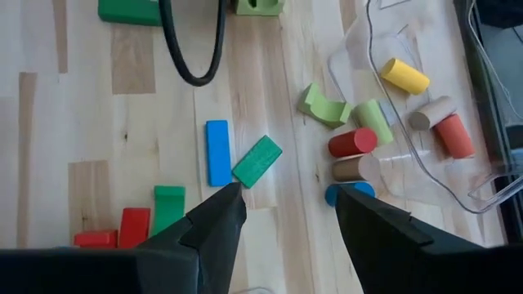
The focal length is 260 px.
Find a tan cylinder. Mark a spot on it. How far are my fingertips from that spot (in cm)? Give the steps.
Where the fingertips would meet: pixel (291, 193), depth ≈ 10.9 cm
Tan cylinder: pixel (358, 168), depth ≈ 28.7 cm
Ahead = object depth - fingertip depth = 28.7 - 10.9 = 17.8 cm
Right of the fingertips ≈ 9.1 cm
Down from the fingertips ≈ 0.3 cm
Distance = √(ahead² + right² + down²) = √(17.8² + 9.1² + 0.3²) = 20.0 cm
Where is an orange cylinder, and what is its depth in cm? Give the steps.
Position in the image: (451, 130)
Edges: (445, 118), (465, 157)
Apparent size = √((465 - 445)² + (157 - 118)²) = 44 px
True size ≈ 6.2 cm
Distance = focal length × true size / apparent size = 260 × 6.2 / 44 = 36.6 cm
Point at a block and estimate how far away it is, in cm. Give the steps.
Position in the image: (257, 162)
Edges: (248, 153), (266, 169)
Apparent size = √((266 - 248)² + (169 - 153)²) = 24 px
True size ≈ 2.9 cm
Distance = focal length × true size / apparent size = 260 × 2.9 / 24 = 31.4 cm
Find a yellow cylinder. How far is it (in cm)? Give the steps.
Position in the image: (404, 76)
Edges: (385, 65), (426, 89)
Apparent size = √((426 - 385)² + (89 - 65)²) = 48 px
True size ≈ 6.6 cm
Distance = focal length × true size / apparent size = 260 × 6.6 / 48 = 35.8 cm
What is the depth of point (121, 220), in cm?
27.6
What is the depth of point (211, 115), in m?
0.32
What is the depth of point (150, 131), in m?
0.30
